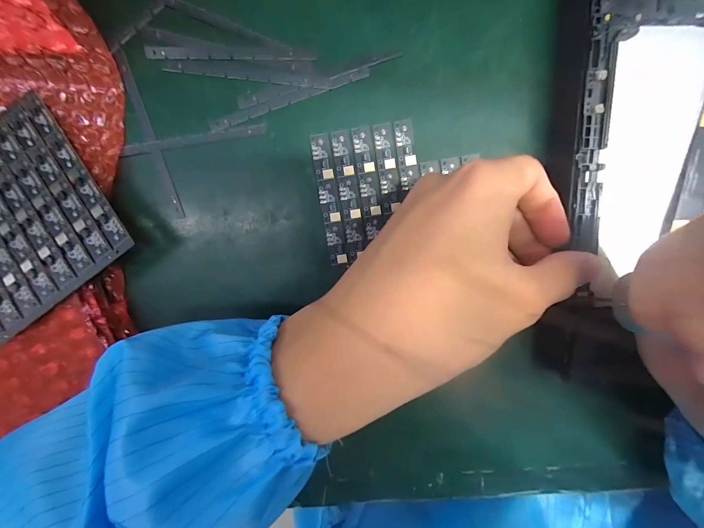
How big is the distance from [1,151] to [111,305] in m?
0.101

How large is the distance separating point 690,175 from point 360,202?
16.9cm

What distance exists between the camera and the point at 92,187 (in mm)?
170

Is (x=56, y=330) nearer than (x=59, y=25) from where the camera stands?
No

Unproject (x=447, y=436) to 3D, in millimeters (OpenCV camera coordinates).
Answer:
(64, 115, 209)

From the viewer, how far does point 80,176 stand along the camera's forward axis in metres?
0.170

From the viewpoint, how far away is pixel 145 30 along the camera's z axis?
17.3 cm

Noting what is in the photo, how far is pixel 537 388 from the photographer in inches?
7.85

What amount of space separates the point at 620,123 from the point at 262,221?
216 mm

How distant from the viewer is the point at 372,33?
6.79 inches

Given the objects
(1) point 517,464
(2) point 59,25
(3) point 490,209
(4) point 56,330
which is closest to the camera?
(3) point 490,209

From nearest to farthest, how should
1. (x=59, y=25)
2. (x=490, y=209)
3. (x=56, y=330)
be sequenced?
1. (x=490, y=209)
2. (x=59, y=25)
3. (x=56, y=330)

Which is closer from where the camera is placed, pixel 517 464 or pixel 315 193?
pixel 315 193

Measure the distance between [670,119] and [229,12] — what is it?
0.243 meters

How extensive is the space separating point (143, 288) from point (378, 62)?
19.2cm

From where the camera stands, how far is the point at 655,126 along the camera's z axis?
6.71 inches

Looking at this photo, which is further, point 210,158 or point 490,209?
point 210,158

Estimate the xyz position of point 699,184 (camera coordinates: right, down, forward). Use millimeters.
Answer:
(176, -41, 159)

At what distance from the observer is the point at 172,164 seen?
0.182 metres

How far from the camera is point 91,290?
0.576ft

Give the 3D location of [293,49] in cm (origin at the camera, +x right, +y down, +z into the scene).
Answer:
(-3.3, -11.9, 17.5)

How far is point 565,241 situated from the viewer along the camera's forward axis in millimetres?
165
